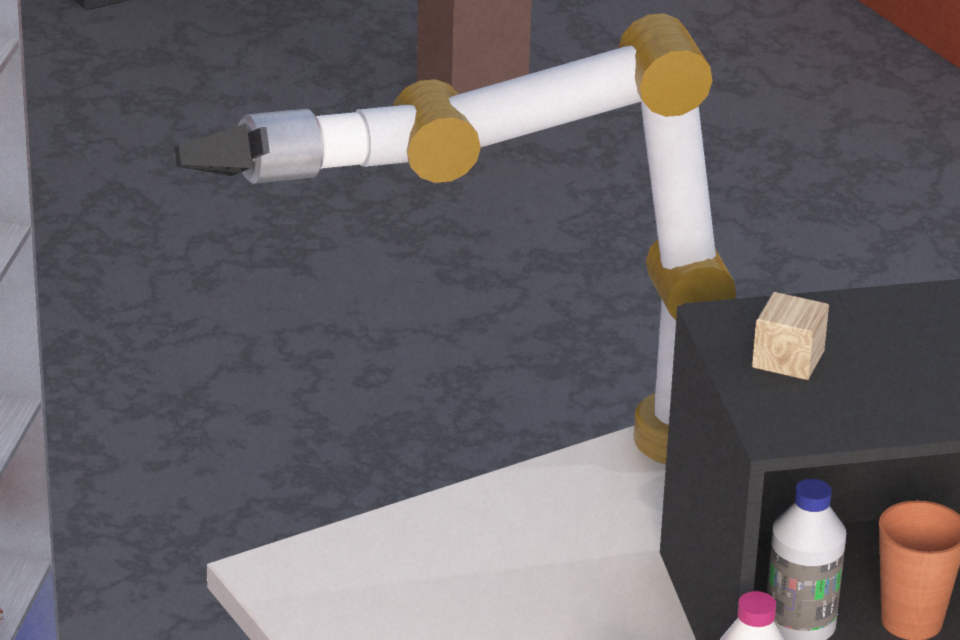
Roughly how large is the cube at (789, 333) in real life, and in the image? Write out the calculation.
Real size ~ 6.5 cm
Endpoints: (781, 373), (798, 297)
Apparent size = sqrt((798 - 781)**2 + (373 - 297)**2) = 78 px
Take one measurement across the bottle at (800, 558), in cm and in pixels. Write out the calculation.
Real size ~ 6.1 cm
Endpoints: (770, 556), (842, 563)
Apparent size = sqrt((842 - 770)**2 + (563 - 556)**2) = 72 px
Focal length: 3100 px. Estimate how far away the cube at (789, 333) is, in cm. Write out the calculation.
Distance from the camera = focal length * real size / apparent size = 3100 * 6.5 / 78 = 258.3 cm
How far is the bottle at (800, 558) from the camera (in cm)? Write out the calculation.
Distance from the camera = focal length * real size / apparent size = 3100 * 6.1 / 72 = 262.6 cm
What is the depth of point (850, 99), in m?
4.920
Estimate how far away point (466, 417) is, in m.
4.143
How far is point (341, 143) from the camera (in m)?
2.674
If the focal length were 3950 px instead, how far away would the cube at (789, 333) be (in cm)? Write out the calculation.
Distance from the camera = focal length * real size / apparent size = 3950 * 6.5 / 78 = 329.2 cm
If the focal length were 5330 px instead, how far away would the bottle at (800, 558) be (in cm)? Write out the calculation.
Distance from the camera = focal length * real size / apparent size = 5330 * 6.1 / 72 = 451.6 cm
